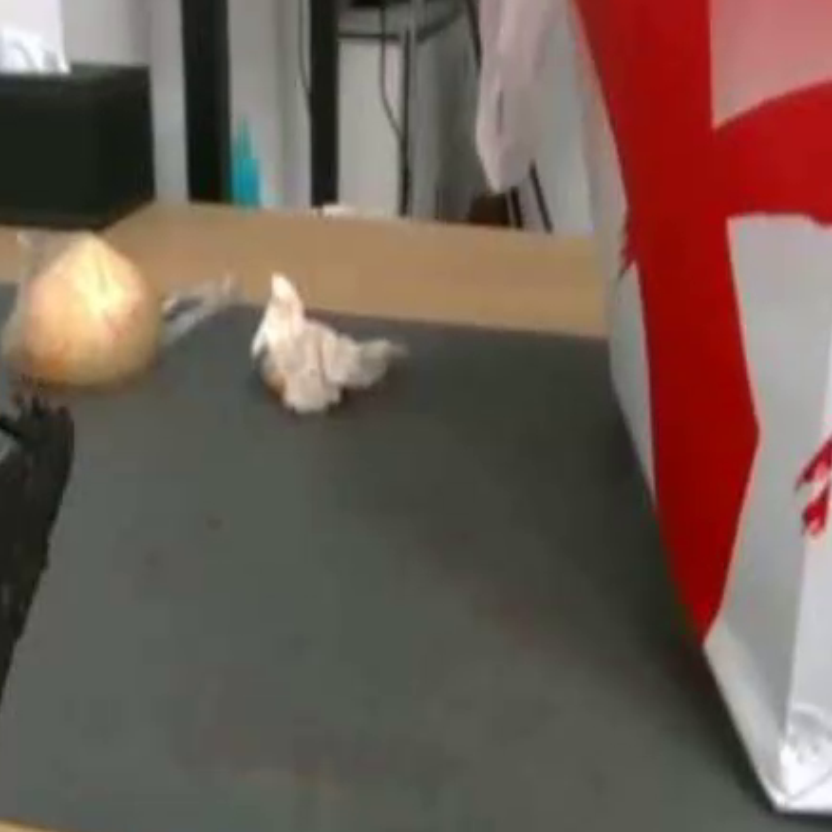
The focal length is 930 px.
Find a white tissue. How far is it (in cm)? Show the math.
Pixel: (308, 363)
Endpoints: (259, 327), (366, 389)
Span in pixels = sqrt((366 - 259)**2 + (389 - 327)**2) = 124 px
Real span ~ 6.4 cm
Depth = focal length * real span / span in pixels = 930 * 6.4 / 124 = 48.0 cm
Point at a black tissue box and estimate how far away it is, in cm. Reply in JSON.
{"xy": [37, 149], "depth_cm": 78.0}
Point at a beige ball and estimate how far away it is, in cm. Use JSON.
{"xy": [88, 310], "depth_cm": 50.7}
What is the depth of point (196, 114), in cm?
101.6
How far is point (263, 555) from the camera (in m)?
0.390
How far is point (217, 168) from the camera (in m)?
1.034
